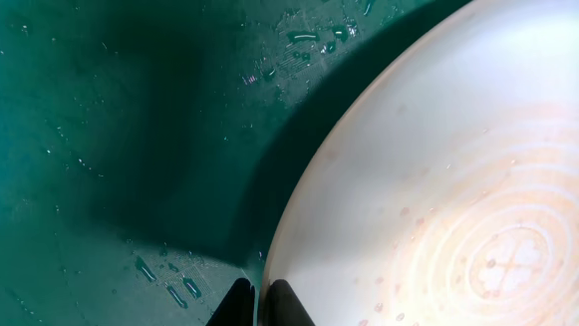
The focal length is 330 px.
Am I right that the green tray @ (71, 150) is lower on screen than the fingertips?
No.
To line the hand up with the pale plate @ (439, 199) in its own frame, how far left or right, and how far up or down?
2.3 inches to the right and 0.8 inches up.
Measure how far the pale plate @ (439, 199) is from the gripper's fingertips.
Around 2.6 inches.
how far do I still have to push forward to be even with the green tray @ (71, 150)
Around 0.5 inches.
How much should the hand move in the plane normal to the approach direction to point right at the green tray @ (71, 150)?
2.0 inches to the left and 1.6 inches up.
